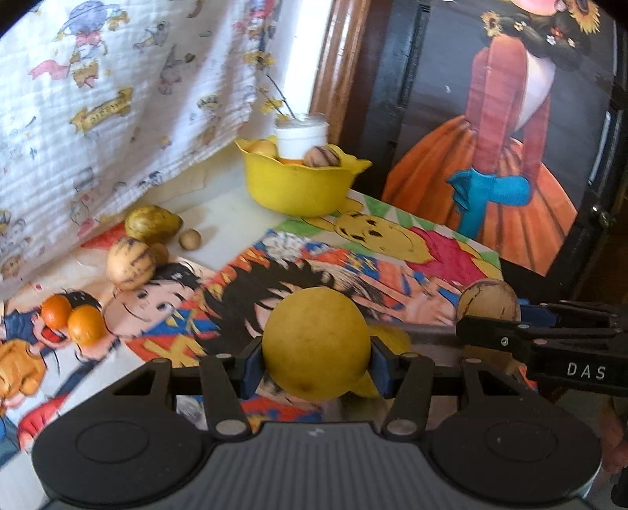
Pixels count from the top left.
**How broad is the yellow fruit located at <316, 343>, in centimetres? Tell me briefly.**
In reality, the yellow fruit located at <316, 343> is 4.8 cm wide.

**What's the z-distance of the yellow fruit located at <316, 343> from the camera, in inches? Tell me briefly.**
The yellow fruit located at <316, 343> appears at a camera distance of 4.6 in.

